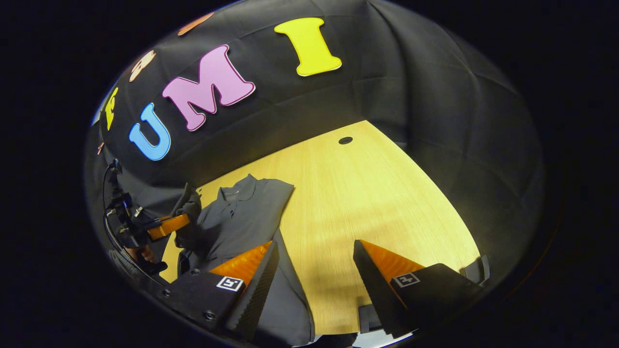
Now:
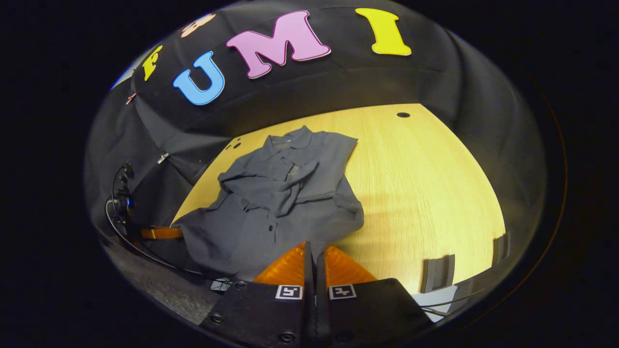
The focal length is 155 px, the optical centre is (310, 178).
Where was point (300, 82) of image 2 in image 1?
[236, 128]
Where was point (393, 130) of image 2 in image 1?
[332, 163]
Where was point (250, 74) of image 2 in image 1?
[189, 127]
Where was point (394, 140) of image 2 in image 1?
[331, 176]
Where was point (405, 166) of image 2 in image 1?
[340, 208]
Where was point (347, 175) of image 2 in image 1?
[282, 228]
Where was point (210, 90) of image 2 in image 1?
[160, 145]
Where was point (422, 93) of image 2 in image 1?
[365, 107]
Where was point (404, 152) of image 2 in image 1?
[340, 190]
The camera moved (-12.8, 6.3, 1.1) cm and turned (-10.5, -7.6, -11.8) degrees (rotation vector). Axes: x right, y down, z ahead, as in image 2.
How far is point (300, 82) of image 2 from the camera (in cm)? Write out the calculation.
Match in image 1: (236, 128)
Lens distortion: too large to triangulate
Depth by eye ≈ 52.7 cm
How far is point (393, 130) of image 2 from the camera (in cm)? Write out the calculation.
Match in image 1: (332, 163)
Lens distortion: too large to triangulate
Depth by eye ≈ 43.9 cm
